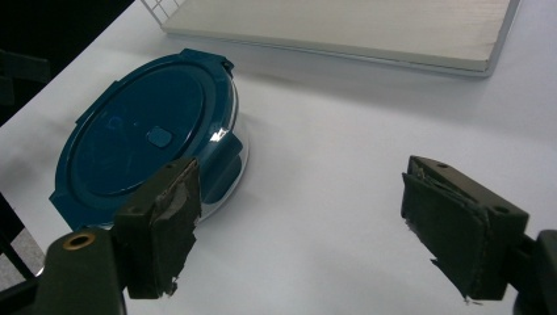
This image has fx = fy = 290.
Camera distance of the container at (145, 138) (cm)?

approx. 19.4 cm

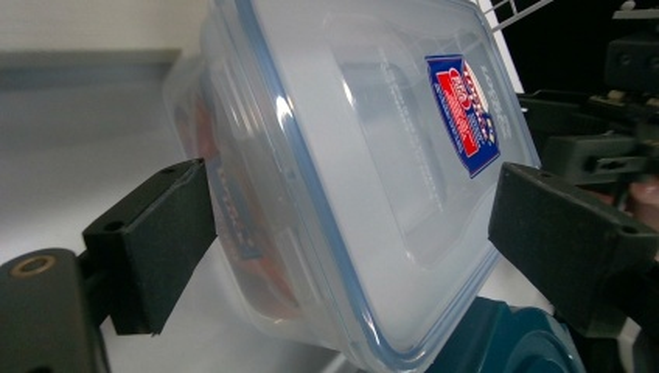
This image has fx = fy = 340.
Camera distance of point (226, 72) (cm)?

approx. 8.4 cm

